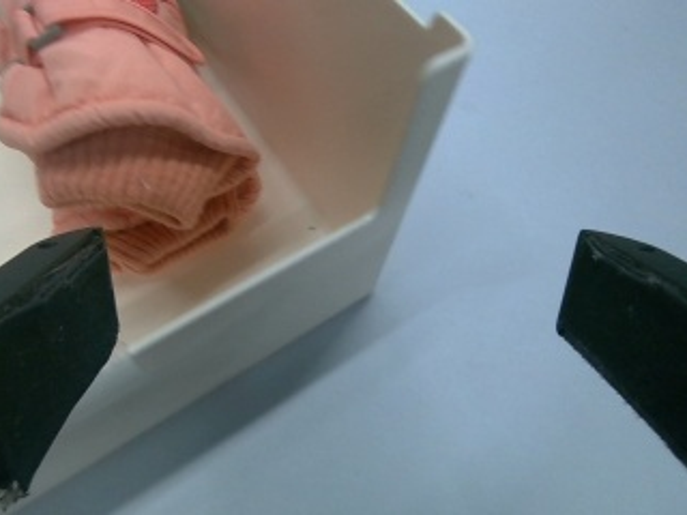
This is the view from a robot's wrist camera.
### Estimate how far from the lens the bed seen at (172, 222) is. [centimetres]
I don't see a bed.

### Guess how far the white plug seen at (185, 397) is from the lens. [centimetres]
The camera can't see the white plug from here.

### Locate a pink cloth with one point.
(132, 138)

